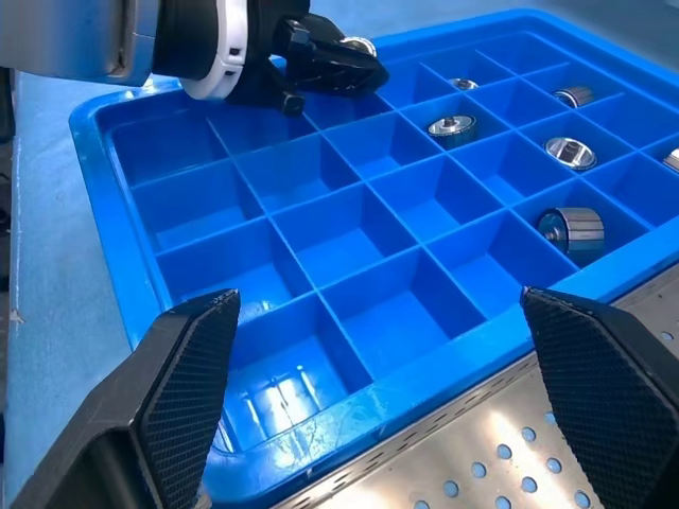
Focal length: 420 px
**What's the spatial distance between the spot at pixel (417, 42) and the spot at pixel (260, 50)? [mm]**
I'd say 149 millimetres.

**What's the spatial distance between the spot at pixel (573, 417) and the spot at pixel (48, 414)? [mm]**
I'd say 201 millimetres.

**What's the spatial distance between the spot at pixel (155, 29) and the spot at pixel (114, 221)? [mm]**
I'd say 82 millimetres.

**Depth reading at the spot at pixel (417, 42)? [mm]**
Looks like 298 millimetres.

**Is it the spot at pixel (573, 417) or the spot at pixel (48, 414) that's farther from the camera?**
The spot at pixel (48, 414) is the farther one.

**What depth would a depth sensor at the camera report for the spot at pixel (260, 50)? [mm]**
Estimated at 198 millimetres.

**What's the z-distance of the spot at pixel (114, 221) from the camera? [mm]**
It's roughly 181 millimetres from the lens.

